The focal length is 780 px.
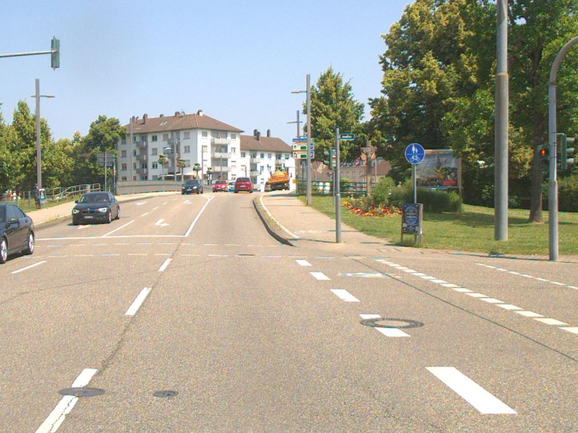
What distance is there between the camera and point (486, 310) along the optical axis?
11.4 metres

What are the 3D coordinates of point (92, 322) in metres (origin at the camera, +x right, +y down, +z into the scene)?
(-2.46, 1.27, 9.64)

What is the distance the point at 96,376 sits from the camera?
23.0 feet

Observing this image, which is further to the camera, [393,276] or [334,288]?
[393,276]

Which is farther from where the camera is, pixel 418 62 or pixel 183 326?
pixel 418 62

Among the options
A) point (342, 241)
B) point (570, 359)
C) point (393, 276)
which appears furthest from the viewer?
point (342, 241)

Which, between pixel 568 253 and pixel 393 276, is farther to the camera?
pixel 568 253

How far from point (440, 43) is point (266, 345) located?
174 ft

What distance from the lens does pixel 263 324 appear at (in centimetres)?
968

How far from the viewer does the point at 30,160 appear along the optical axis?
52.2 m

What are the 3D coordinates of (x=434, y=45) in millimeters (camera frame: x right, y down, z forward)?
(10860, -12189, 58781)

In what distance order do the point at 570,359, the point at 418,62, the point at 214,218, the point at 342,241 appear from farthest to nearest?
the point at 418,62 → the point at 214,218 → the point at 342,241 → the point at 570,359

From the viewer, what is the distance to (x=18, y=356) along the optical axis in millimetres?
7585

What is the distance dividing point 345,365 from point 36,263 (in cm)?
1339

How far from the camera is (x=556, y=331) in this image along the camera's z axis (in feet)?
31.6

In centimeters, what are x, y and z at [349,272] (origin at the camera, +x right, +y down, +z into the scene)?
(127, 114, 1673)

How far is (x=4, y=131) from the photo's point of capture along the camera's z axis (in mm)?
46369

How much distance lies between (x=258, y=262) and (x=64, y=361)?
11.6 meters

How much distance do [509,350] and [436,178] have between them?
127 feet

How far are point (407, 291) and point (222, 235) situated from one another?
1666 centimetres

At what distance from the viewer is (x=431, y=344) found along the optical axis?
857 cm

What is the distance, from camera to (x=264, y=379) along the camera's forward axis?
266 inches

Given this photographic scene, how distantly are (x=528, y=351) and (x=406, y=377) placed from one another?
6.30ft
